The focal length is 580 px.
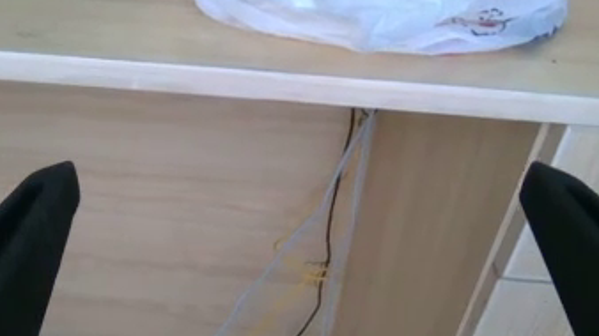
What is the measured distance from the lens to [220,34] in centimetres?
38.7

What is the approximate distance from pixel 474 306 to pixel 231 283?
2.126 feet

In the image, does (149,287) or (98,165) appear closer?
(98,165)

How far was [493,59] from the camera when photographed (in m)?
0.394

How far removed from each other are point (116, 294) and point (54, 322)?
177mm

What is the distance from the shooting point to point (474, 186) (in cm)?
48.1

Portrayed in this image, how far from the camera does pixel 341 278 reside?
1007mm

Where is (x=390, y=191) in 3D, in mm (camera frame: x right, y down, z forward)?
(111, 32, 729)

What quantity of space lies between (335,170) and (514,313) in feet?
1.491

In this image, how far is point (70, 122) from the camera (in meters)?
0.864

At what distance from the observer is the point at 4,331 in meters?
0.085

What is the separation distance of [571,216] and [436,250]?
454mm

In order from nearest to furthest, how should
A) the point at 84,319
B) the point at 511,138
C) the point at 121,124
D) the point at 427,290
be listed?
the point at 511,138, the point at 427,290, the point at 121,124, the point at 84,319

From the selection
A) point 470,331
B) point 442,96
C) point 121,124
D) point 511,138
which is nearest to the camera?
point 442,96

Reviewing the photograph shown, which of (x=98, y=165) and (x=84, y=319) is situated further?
(x=84, y=319)

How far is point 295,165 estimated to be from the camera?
904 mm

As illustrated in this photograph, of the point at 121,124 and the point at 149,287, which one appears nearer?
the point at 121,124

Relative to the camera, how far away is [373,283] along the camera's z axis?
789 millimetres

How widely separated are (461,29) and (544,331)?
254 mm

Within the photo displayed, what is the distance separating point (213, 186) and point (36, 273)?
2.738ft

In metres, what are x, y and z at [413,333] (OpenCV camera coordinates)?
(0.117, 0.174, 0.604)

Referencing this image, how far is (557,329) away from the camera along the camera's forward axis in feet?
1.531

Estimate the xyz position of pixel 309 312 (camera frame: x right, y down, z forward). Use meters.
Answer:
(0.015, 0.271, 1.067)
